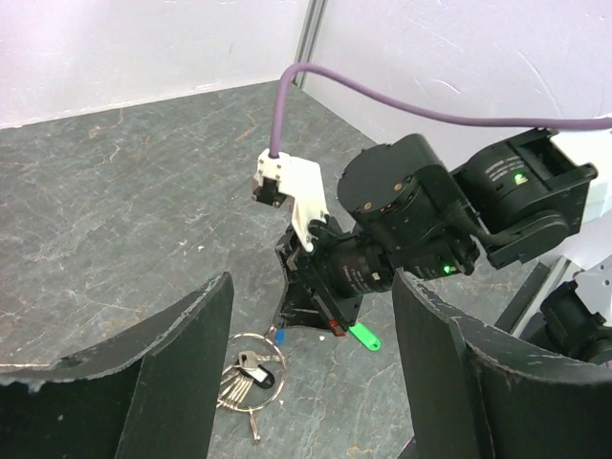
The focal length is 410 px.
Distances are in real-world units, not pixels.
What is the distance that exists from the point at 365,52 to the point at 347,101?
11.8 cm

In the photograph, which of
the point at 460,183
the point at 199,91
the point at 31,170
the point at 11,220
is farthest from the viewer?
the point at 199,91

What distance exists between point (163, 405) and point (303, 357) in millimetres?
420

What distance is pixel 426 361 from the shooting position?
106 millimetres

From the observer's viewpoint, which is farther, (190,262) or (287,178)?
(190,262)

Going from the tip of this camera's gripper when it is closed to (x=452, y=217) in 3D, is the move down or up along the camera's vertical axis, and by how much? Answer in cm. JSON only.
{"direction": "up", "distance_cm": 2.7}

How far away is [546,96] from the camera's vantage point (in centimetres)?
69.5

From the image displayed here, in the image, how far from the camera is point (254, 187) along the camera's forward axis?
33.6cm

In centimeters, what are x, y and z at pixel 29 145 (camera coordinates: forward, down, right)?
(61.7, -12.4, -40.8)

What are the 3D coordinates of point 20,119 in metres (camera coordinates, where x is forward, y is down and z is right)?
(0.649, -0.172, -0.443)

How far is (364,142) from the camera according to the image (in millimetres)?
892

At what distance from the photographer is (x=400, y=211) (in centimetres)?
26.3

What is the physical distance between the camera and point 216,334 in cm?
12.5

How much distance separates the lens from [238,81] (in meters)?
0.93

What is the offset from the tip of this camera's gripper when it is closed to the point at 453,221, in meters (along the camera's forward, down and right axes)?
(0.131, -0.025, 0.099)

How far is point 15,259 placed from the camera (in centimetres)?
48.1

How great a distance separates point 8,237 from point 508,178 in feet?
1.78

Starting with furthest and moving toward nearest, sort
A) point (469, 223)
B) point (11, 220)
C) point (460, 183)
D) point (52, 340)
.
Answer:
point (11, 220) > point (52, 340) > point (460, 183) > point (469, 223)

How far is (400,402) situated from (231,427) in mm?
195

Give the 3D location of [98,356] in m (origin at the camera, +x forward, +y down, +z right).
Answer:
(0.080, 0.024, -0.040)

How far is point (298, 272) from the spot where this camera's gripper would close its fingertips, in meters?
0.20

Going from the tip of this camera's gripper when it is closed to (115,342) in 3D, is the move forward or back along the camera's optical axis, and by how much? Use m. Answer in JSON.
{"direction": "back", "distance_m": 0.061}

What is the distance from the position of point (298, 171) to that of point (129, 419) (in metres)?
0.28

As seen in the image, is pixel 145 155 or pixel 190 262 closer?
pixel 190 262

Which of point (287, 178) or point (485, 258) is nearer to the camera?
point (287, 178)

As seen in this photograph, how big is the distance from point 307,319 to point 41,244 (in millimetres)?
342

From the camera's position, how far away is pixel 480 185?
300 millimetres
